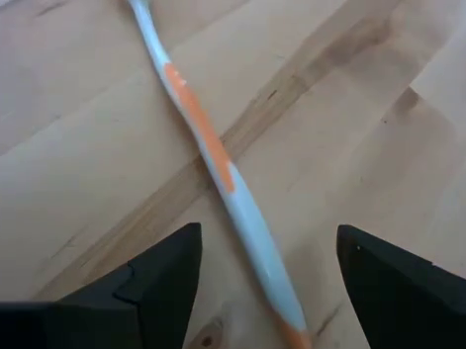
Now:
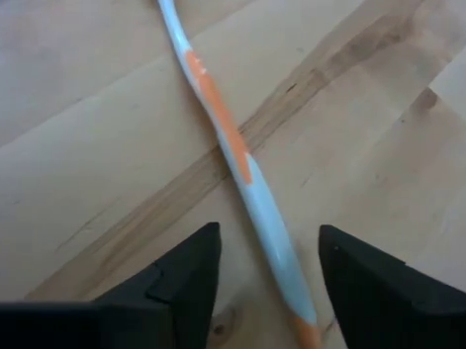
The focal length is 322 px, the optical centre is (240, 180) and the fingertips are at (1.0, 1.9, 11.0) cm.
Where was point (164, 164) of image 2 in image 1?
[147, 178]
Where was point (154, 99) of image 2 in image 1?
[135, 113]
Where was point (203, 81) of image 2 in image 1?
[182, 93]
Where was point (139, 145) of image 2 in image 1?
[122, 161]
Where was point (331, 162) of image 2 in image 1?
[315, 166]
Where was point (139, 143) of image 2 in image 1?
[122, 159]
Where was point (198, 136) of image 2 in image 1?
[180, 147]
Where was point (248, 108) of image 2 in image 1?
[230, 116]
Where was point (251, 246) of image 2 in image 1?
[237, 254]
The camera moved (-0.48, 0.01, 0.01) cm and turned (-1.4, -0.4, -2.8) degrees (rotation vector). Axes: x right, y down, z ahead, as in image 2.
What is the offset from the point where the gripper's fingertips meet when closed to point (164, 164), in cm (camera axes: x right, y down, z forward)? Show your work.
Same point in image 1: (147, 178)
Lens distortion: small
Without the rotation = (147, 178) rotated by (1.4, 0.4, 2.8) degrees = (150, 166)
Shift in x = 150 - 164 = -14 px
Pixels from centre = 150 - 240 = -90 px
Depth = (focal length × move right - pixels from centre × move ahead) / shift = (322 × (-0.48) - (-90) × 0.01) / (-14) = (-154.56 - (-0.9)) / (-14) = -153.66 / (-14) = 11.0 cm
Right of the camera = (x - centre x) × depth / focal length = (164 - 240) × 11.0 / 322 = -2.6 cm
Down from the camera = (y - centre y) × depth / focal length = (164 - 180) × 11.0 / 322 = -0.5 cm
From the fingertips = (right, down, depth) - fingertips = (-2.6, -0.5, 11.0) - (1.0, 1.9, 11.0) = (-3.6, -2.4, 0.0) cm
Would the fingertips close on that exact spot? no
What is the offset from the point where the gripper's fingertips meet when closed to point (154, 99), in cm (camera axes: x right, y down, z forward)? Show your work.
Same point in image 1: (135, 113)
Lens distortion: small, but the shift is too small to rely on once the turn is undone
Depth ≈ 10.9 cm
Right of the camera = (x - centre x) × depth / focal length = (154 - 240) × 10.9 / 322 = -2.9 cm
Down from the camera = (y - centre y) × depth / focal length = (99 - 180) × 10.9 / 322 = -2.7 cm
From the fingertips = (right, down, depth) - fingertips = (-2.9, -2.7, 10.9) - (1.0, 1.9, 11.0) = (-3.9, -4.6, -0.1) cm
Would the fingertips close on that exact spot? no
